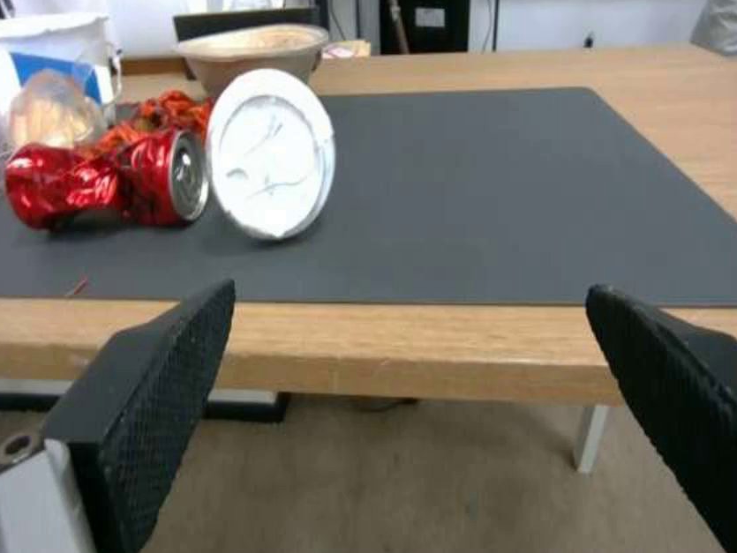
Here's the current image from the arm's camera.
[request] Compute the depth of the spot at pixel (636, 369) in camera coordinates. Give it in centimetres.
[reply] 9.8cm
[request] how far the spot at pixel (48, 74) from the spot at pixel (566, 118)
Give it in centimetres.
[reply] 54.4cm
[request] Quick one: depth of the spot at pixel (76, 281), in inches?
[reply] 11.4in
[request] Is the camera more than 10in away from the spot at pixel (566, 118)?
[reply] Yes
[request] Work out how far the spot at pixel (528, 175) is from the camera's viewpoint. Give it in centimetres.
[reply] 36.1cm
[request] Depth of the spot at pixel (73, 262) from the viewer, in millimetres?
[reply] 308mm
